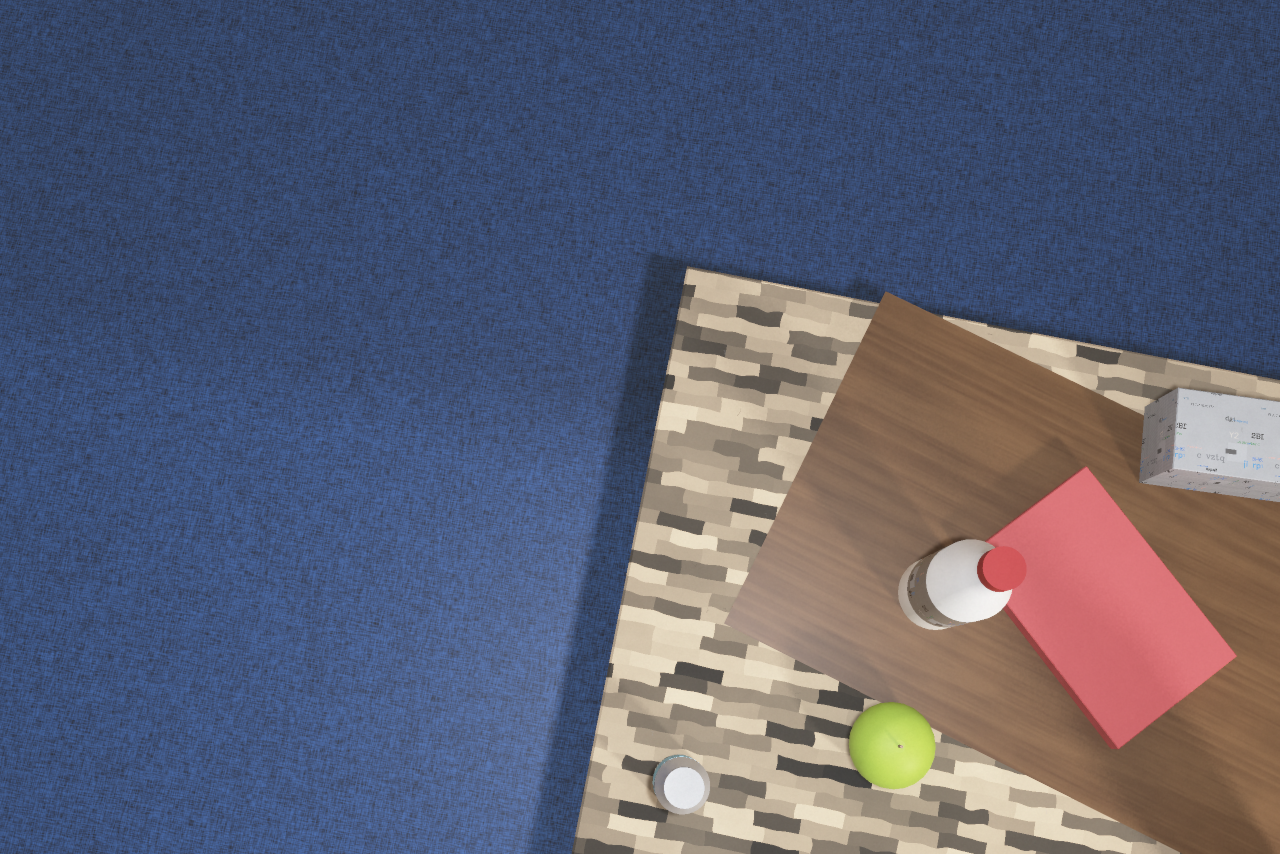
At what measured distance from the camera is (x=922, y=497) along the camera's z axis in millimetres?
1257

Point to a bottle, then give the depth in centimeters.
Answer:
[681,784], 110.8 centimeters

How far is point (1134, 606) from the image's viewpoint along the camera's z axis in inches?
48.10

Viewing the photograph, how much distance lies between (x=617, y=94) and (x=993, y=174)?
0.513 metres

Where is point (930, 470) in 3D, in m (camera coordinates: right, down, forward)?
(0.245, 0.037, 1.261)

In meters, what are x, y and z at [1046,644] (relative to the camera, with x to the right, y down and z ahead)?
(0.330, 0.177, 1.215)

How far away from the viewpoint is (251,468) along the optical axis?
1.905 meters

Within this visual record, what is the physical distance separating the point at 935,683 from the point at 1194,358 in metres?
0.916

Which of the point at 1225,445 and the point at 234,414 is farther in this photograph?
the point at 234,414

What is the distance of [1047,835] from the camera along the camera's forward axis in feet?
3.963

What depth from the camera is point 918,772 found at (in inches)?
45.83

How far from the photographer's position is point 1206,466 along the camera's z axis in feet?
3.888

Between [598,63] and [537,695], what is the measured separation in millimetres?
840

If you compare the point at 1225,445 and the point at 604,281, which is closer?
the point at 1225,445

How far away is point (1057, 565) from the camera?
1227 mm

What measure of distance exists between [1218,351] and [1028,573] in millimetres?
875

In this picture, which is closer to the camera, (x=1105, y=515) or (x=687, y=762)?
(x=687, y=762)

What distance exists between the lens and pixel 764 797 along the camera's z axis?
1.210m
